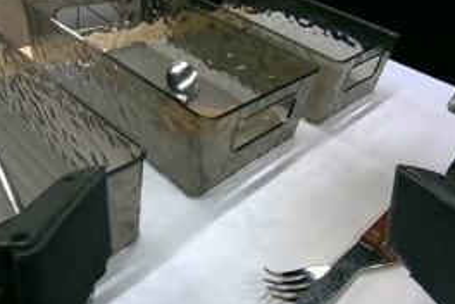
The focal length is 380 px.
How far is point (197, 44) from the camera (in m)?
0.445
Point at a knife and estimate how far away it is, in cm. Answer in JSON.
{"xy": [369, 254], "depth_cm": 27.1}
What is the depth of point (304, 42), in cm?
54.3
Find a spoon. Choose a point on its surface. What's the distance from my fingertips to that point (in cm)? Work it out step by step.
Where the fingertips would meet: pixel (252, 183), depth: about 11.4 cm
Spoon: pixel (181, 75), depth: about 39.8 cm
Forward = object depth - fingertip depth = 39.8 - 11.4 = 28.4 cm
Right of the fingertips: about -5.1 cm
Down from the fingertips: about -9.7 cm
Straight-line distance = sqrt(forward^2 + right^2 + down^2) = sqrt(28.4^2 + (-5.1)^2 + (-9.7)^2) = 30.4 cm
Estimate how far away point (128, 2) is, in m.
0.457
